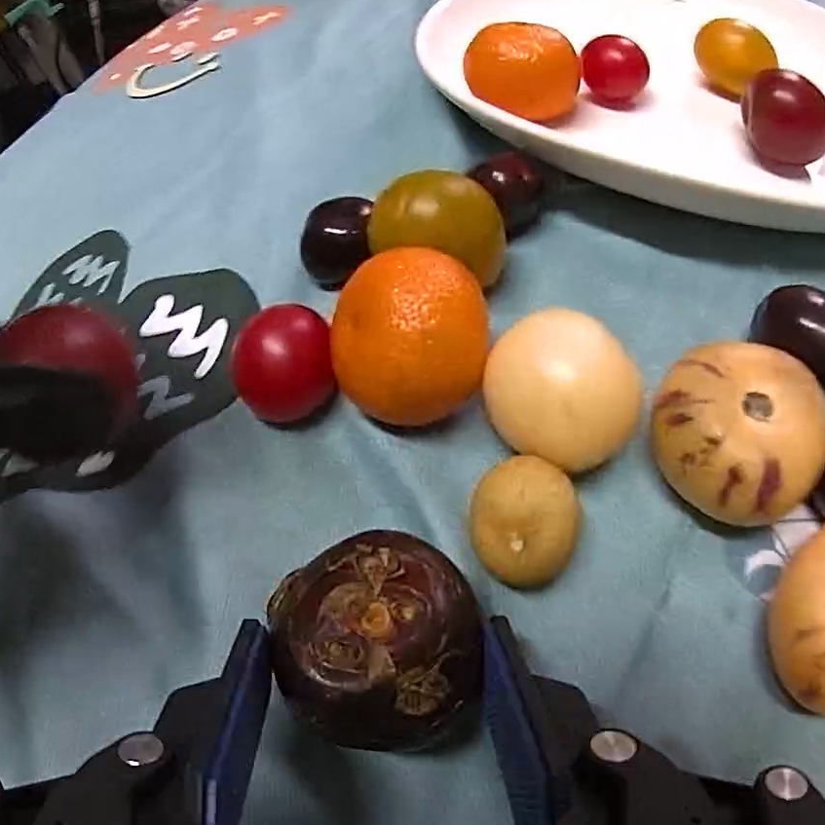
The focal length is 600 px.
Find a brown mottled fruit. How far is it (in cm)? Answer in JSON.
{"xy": [375, 642], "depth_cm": 11.0}
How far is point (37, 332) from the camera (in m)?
0.117
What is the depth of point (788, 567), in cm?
10.8
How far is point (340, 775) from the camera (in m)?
0.124
